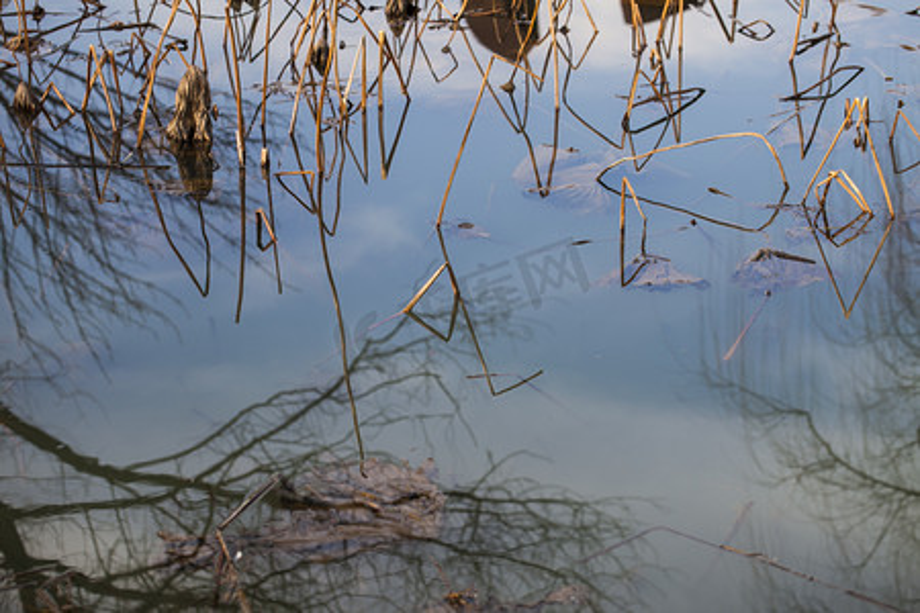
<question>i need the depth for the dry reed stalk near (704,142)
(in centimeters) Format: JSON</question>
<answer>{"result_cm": 382.8}</answer>
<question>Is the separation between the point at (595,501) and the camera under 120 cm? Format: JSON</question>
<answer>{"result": false}</answer>
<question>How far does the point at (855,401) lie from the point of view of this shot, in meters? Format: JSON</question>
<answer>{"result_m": 3.096}</answer>
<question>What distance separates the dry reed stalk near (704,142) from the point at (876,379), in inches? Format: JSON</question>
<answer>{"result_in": 35.8}</answer>
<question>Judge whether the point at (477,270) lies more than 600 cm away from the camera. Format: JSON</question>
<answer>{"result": false}</answer>
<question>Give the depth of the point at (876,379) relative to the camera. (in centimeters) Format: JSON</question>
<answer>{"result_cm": 314.3}</answer>
